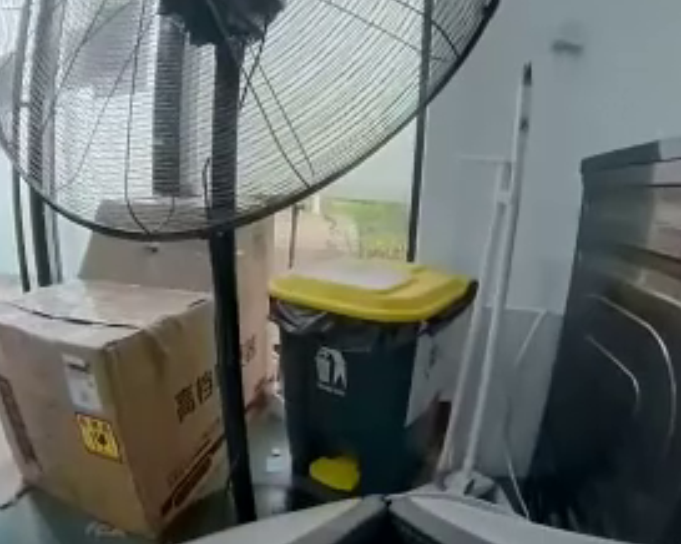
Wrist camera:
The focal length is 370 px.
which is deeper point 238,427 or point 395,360 point 395,360
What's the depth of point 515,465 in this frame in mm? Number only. 829
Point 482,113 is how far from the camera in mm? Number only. 916
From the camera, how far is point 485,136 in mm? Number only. 924
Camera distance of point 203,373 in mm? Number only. 851
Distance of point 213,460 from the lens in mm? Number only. 899
